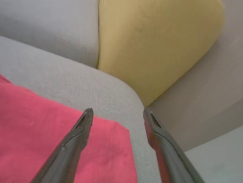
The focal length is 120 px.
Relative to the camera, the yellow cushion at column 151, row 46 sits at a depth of 40 centimeters.
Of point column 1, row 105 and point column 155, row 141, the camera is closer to point column 155, row 141.
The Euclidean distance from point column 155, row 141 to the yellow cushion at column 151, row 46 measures 38 centimeters.
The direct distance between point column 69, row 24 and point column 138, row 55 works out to 27 centimeters.
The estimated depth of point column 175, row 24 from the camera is 36 centimeters.
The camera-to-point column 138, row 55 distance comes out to 42 centimeters.
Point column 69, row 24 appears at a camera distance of 45 centimeters.
